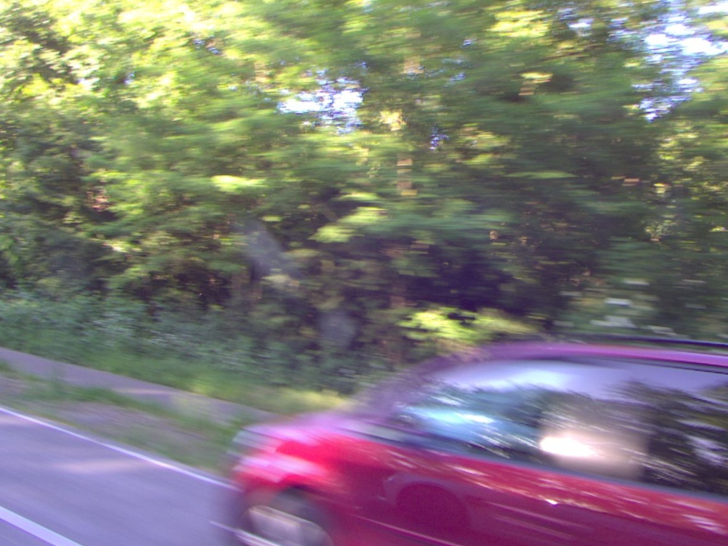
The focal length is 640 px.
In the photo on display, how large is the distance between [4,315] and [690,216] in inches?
602

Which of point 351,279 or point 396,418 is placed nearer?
point 396,418

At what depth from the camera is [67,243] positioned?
17.2 meters

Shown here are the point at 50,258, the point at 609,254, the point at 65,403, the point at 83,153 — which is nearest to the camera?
the point at 65,403

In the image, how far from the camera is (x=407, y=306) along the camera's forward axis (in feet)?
43.0

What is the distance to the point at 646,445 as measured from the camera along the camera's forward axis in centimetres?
294

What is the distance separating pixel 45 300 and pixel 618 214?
45.1 ft

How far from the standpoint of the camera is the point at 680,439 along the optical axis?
2.42 metres

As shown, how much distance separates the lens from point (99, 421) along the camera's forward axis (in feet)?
27.8

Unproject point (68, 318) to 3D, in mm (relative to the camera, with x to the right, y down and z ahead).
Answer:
(-6837, 1070, 15458)

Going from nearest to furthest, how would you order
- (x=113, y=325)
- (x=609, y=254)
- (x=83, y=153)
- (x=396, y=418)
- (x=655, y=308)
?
1. (x=396, y=418)
2. (x=655, y=308)
3. (x=609, y=254)
4. (x=113, y=325)
5. (x=83, y=153)

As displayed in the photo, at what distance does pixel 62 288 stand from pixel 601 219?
528 inches

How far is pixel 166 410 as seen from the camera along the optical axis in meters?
9.31

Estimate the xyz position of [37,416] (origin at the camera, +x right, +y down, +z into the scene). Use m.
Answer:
(-4.07, 1.75, 8.23)

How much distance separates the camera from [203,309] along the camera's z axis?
18284mm

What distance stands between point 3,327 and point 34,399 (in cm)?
881

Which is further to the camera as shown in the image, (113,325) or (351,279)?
(113,325)

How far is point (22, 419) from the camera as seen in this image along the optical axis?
7645 millimetres

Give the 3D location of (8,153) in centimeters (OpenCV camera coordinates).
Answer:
(-1051, -335, 2028)

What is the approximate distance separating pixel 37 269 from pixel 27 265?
3.31 ft

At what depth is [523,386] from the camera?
3790mm

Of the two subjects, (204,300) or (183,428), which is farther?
(204,300)

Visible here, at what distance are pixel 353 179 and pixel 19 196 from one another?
11586mm
